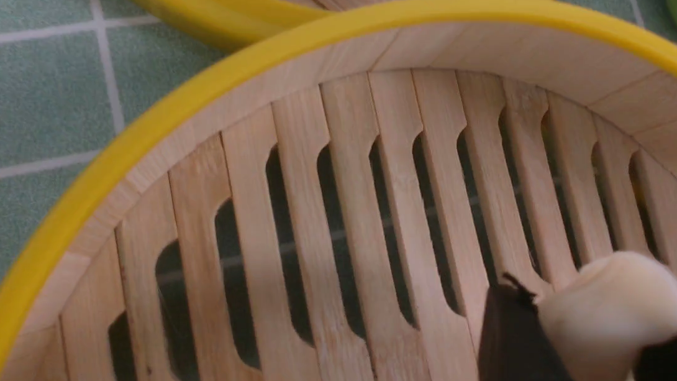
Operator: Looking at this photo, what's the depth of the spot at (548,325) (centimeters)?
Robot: 9.8
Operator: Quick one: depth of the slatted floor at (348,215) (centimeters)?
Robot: 15.6
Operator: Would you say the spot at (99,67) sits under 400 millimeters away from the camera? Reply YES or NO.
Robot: YES
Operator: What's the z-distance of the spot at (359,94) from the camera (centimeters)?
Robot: 16.2
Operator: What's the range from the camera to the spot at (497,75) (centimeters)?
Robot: 16.9
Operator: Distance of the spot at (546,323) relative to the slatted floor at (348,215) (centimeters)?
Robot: 6.9
